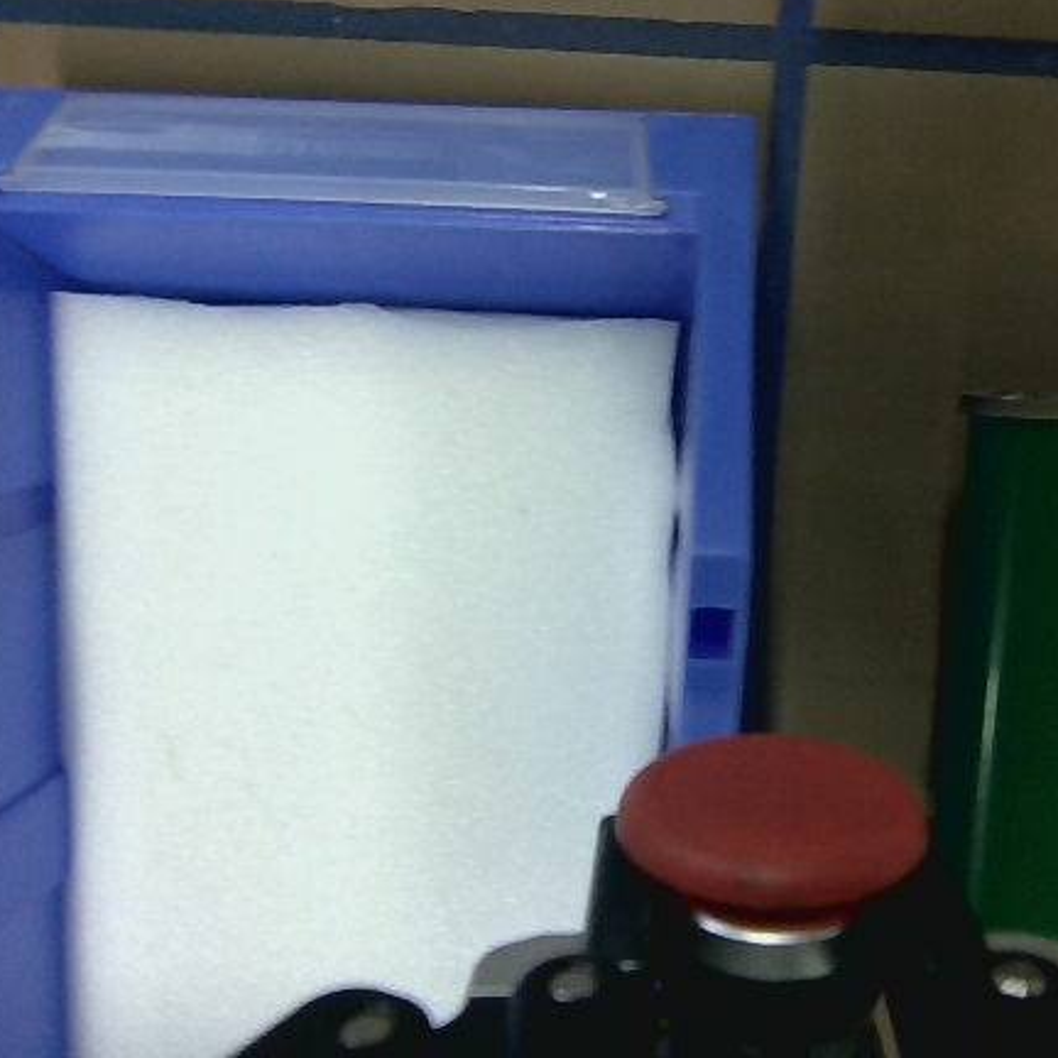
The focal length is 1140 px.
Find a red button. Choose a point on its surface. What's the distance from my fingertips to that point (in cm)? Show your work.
Where the fingertips would meet: at (782, 882), depth: about 16.0 cm
Red button: at (775, 826), depth: about 13.3 cm
Ahead = object depth - fingertip depth = 13.3 - 16.0 = -2.7 cm
Right of the fingertips: about -0.3 cm
Down from the fingertips: about -1.6 cm
Total distance = sqrt(ahead^2 + right^2 + down^2) = sqrt((-2.7)^2 + (-0.3)^2 + (-1.6)^2) = 3.2 cm
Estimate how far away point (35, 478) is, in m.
0.293
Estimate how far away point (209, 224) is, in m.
0.270
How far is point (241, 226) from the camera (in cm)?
27.1
